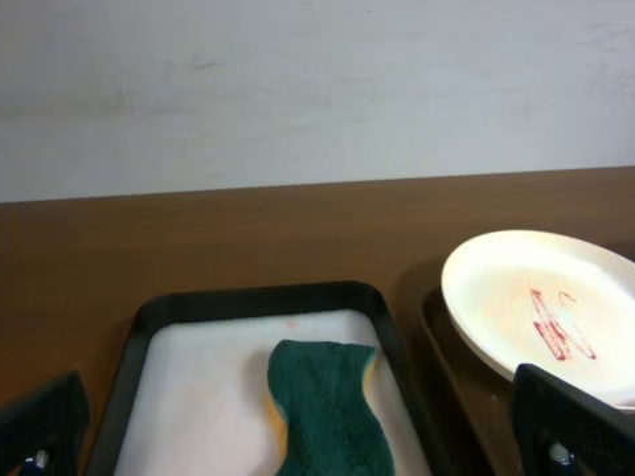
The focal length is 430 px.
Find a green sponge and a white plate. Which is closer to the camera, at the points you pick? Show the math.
Green sponge: at (328, 429), depth ≈ 23.8 cm
White plate: at (557, 306), depth ≈ 35.7 cm
Comparison: 23.8 < 35.7
Closer to the camera: green sponge
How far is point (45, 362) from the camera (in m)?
0.327
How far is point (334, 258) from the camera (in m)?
0.453
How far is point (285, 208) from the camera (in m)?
0.559
